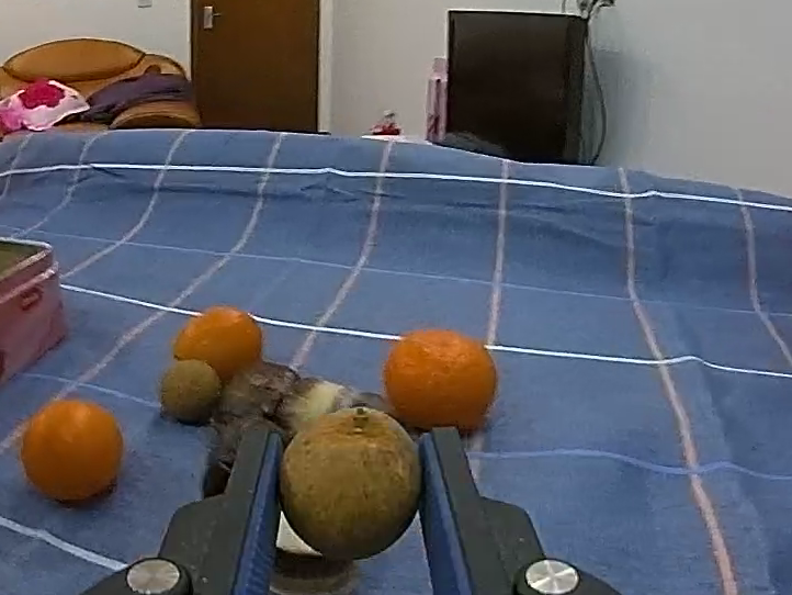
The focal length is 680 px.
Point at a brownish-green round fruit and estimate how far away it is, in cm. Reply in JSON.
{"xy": [350, 470], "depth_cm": 10.4}
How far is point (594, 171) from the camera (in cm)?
46.4
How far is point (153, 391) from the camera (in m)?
0.29
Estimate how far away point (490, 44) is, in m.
1.93
